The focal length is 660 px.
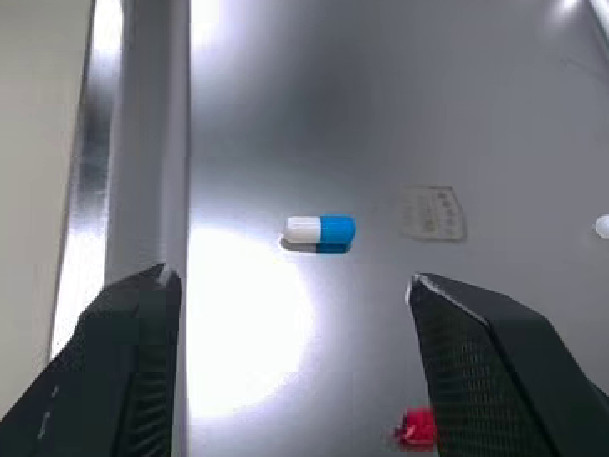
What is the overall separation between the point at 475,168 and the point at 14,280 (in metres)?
0.139

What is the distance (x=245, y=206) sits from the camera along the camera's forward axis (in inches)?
7.27

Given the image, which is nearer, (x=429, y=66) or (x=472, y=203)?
(x=472, y=203)

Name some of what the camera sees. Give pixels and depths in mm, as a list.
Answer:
- blue-white capsule (320, 230): 182 mm

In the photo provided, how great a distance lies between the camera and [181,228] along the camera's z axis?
17.7 cm

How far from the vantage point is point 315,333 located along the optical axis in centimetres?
16.7

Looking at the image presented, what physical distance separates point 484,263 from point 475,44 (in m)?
0.091

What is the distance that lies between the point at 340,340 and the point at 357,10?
127mm

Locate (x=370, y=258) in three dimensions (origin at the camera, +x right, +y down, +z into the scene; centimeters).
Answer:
(1.8, 0.8, 18.3)

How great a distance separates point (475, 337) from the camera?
8.0cm

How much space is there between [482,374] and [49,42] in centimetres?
18.5

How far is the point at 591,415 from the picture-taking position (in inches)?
2.62

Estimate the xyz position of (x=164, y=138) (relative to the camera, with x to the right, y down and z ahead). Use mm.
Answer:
(-41, -26, 190)

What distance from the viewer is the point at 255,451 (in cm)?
14.9

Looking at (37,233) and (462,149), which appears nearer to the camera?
(37,233)

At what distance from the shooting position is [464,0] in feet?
0.818

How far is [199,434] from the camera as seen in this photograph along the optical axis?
0.489 ft

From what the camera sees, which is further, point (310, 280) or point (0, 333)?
point (310, 280)
